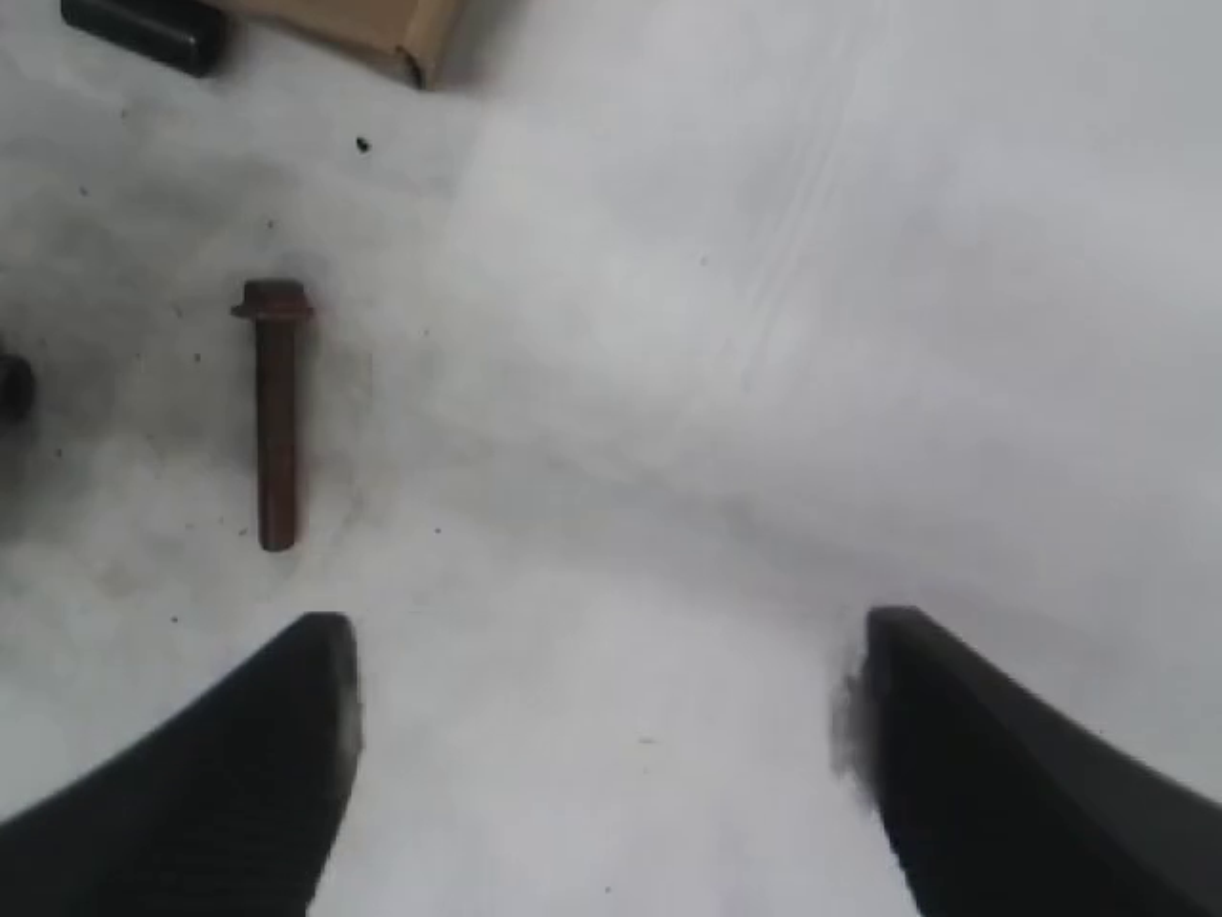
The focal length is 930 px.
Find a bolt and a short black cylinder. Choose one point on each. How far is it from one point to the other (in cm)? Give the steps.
Bolt: pixel (277, 306), depth ≈ 24.3 cm
Short black cylinder: pixel (180, 33), depth ≈ 22.9 cm
Gap across the image ≈ 6.7 cm
Depth gap = 24.3 − 22.9 = 1.4 cm
Distance = √(gap across the image² + depth gap²) = √(6.7² + 1.4²) = 6.8 cm
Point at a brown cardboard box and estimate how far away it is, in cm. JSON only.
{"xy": [401, 33], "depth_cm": 21.2}
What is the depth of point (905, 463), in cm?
27.4
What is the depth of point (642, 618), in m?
0.273
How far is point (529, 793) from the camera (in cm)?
27.7
